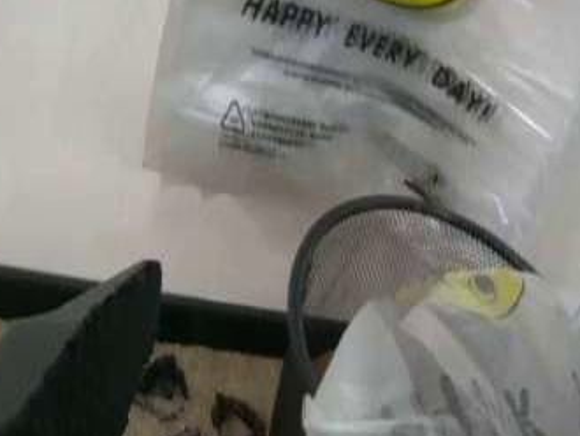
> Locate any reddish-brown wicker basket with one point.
I can't see the reddish-brown wicker basket here.
